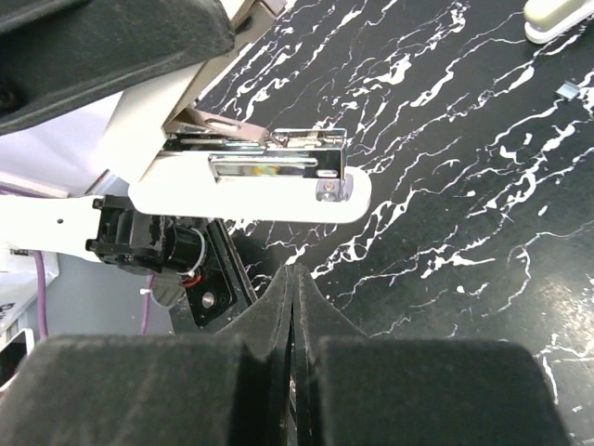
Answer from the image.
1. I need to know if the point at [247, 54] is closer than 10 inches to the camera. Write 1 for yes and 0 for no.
0
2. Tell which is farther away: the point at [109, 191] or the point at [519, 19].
point at [109, 191]
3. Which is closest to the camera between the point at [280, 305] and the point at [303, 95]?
point at [280, 305]
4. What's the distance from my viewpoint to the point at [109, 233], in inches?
15.2
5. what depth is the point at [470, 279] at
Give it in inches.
12.7
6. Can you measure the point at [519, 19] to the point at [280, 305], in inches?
16.3
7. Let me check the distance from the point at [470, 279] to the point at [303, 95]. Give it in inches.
12.3
